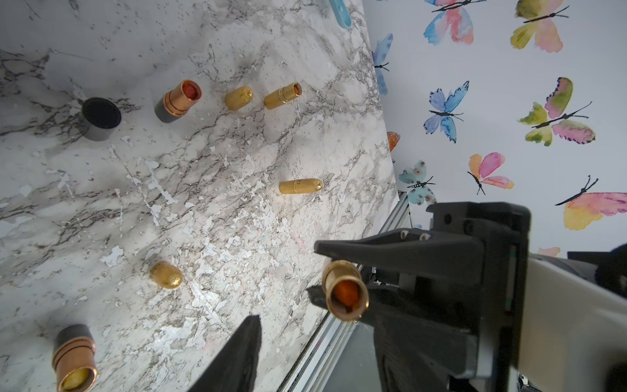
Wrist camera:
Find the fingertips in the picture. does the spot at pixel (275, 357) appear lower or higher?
Lower
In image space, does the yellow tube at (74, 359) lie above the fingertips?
No
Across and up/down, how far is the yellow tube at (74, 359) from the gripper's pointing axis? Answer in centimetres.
Left 15.4 centimetres; down 5.9 centimetres
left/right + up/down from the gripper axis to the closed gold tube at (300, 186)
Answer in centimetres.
Left 2.2 centimetres; down 3.2 centimetres
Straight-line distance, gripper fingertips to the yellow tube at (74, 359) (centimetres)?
16.6 centimetres
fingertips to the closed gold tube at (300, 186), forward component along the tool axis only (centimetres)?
21.3 centimetres
